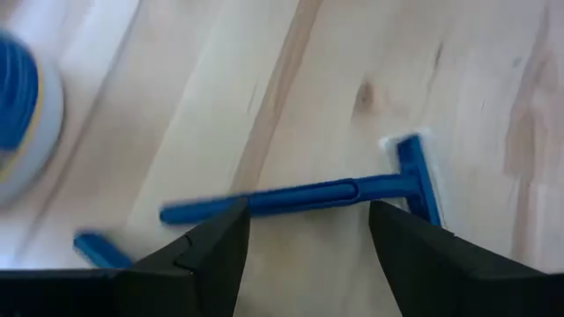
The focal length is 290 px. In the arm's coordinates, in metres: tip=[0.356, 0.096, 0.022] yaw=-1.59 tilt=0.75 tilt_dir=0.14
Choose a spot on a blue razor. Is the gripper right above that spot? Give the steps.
Blue razor: at (307, 194)
Where the gripper would land: (311, 212)
Offset right in the picture ≈ 0.000 m
Offset up in the picture ≈ 0.006 m
Picture right, in the arm's axes = (cos(yaw), sin(yaw)) = (cos(-1.59), sin(-1.59)) = (-0.019, -1.000)
Picture up, in the arm's axes = (-sin(yaw), cos(yaw)) = (1.000, -0.019)
Move = offset right · picture right + offset up · picture up = 0.000 · (-0.019, -1.000) + 0.006 · (1.000, -0.019) = (0.006, 0.000) m
Target = tip + move = (0.356, 0.096) + (0.006, 0.000) = (0.362, 0.096) m
Length of the move = √(0.006² + 0.000²) = 0.006 m
Lined up (within 0.02 m)? 0.006 < 0.02, so yes
